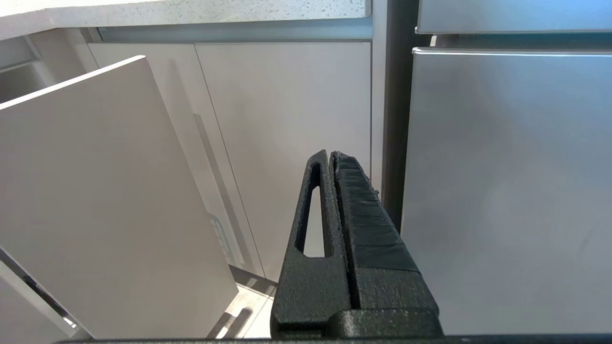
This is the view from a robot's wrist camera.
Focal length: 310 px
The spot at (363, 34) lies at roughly 40 cm from the camera.
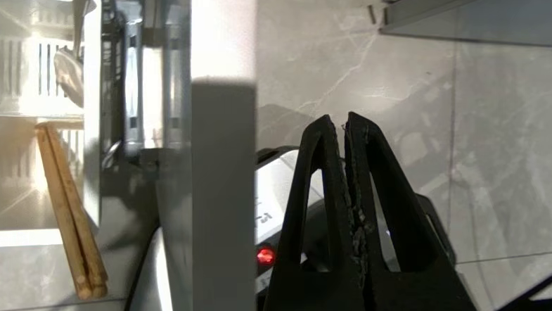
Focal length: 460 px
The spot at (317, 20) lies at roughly 95 cm from the camera.
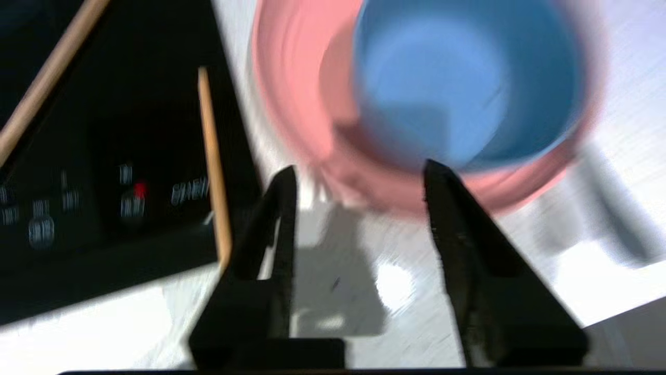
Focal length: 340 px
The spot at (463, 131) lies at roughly 19 cm from the camera.
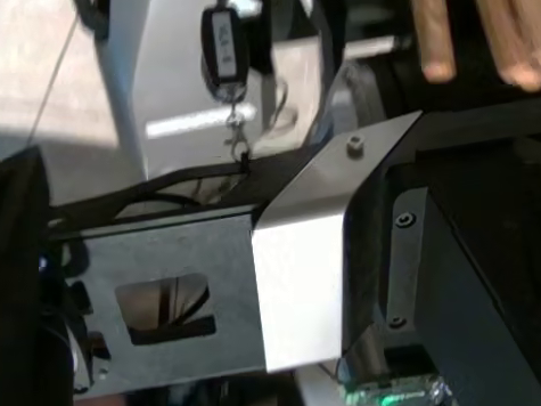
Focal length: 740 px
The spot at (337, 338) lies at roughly 46 cm from the camera.
